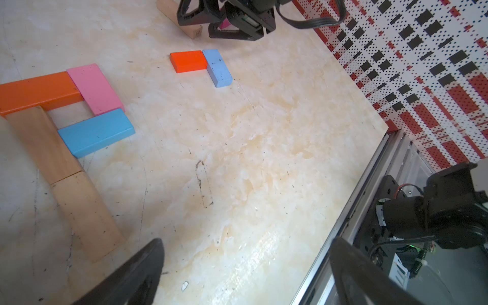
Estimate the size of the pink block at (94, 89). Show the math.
Physical size ≈ 6.1 cm
Opposite edges: (80, 66), (109, 111)
Size in pixels = sqrt((109 - 80)^2 + (111 - 66)^2) = 54 px
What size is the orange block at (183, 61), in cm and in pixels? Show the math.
Physical size ≈ 5.2 cm
Opposite edges: (171, 63), (205, 58)
Size in pixels = sqrt((205 - 171)^2 + (63 - 58)^2) = 34 px
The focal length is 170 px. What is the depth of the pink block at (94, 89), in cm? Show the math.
Depth = focal length * physical size / size in pixels = 170 * 6.1 / 54 = 19.2 cm
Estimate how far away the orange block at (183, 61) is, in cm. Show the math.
Depth = focal length * physical size / size in pixels = 170 * 5.2 / 34 = 26.0 cm
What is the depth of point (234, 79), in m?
0.303
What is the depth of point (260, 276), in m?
0.207
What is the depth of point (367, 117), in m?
0.443
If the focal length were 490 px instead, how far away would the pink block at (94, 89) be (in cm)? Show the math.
Depth = focal length * physical size / size in pixels = 490 * 6.1 / 54 = 55.4 cm
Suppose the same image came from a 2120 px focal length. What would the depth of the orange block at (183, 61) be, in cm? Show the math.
Depth = focal length * physical size / size in pixels = 2120 * 5.2 / 34 = 324.2 cm
